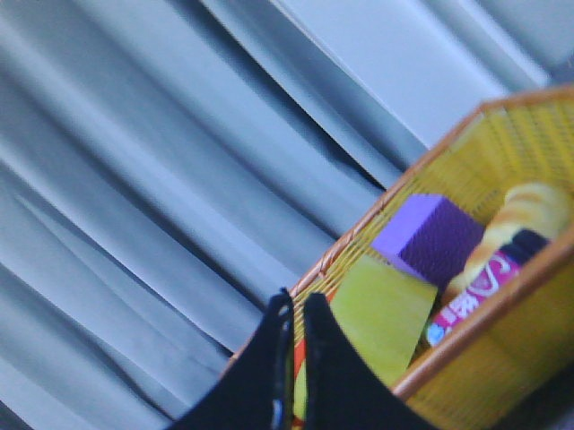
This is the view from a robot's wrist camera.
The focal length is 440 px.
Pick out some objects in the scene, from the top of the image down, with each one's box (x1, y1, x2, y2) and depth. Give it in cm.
gray curtain: [0, 0, 520, 430], 62.4 cm
yellow storage bin: [291, 87, 574, 430], 19.2 cm
beige plush toy: [442, 183, 574, 303], 26.1 cm
purple block: [372, 194, 484, 292], 33.5 cm
yellow-green block: [294, 255, 437, 418], 24.0 cm

